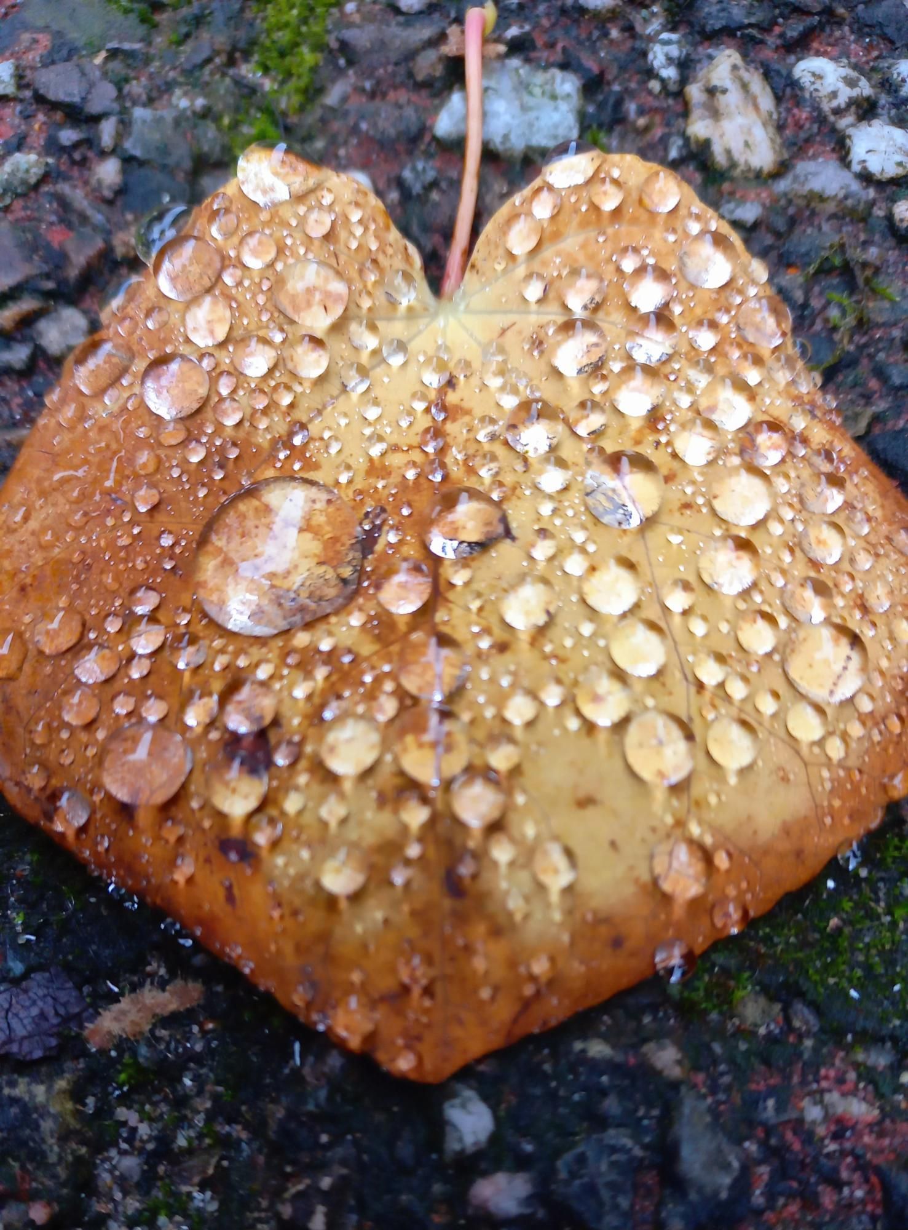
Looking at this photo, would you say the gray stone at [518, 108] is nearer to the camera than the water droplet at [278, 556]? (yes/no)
no
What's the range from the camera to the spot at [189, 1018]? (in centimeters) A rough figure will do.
The camera is 7 centimeters from the spot at [189, 1018].
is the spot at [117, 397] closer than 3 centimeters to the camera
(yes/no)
no
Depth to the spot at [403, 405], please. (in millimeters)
The depth is 70 millimeters.
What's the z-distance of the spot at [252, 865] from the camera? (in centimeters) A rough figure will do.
It's roughly 6 centimeters from the lens.
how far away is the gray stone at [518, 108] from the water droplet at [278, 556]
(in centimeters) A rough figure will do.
Looks like 4 centimeters.
